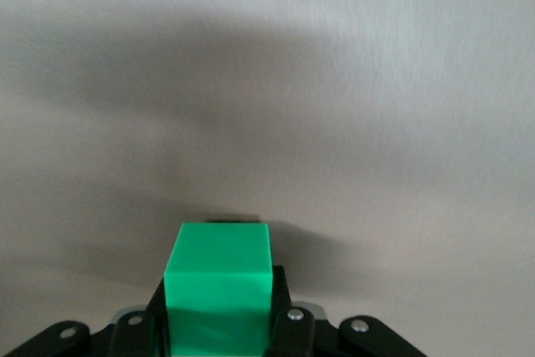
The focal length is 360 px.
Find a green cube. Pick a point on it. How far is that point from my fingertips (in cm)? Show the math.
Where the fingertips would meet: at (224, 286), depth ≈ 16.4 cm
Green cube: at (219, 290), depth ≈ 12.0 cm
Ahead = object depth − fingertip depth = 12.0 − 16.4 = -4.4 cm
Right of the fingertips ≈ 0.1 cm
Down from the fingertips ≈ -1.5 cm
Distance = √(ahead² + right² + down²) = √((-4.4)² + 0.1² + (-1.5)²) = 4.6 cm
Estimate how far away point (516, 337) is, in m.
0.161
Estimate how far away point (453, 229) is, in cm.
14.8
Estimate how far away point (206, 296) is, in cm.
12.0
